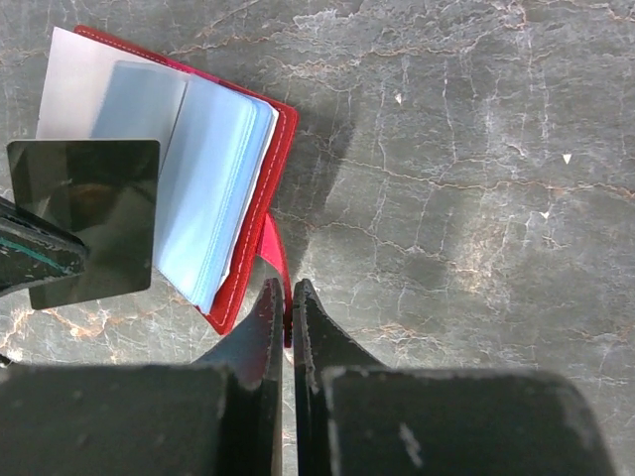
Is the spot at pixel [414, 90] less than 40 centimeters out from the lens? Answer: yes
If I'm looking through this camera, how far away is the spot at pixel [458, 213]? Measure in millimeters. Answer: roughly 191 millimeters
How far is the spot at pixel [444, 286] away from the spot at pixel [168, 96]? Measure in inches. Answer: roughly 5.8 inches
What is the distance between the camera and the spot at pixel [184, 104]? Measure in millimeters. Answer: roughly 174 millimeters
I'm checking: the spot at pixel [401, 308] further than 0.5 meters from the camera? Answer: no
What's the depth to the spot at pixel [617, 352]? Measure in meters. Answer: roughly 0.183 meters
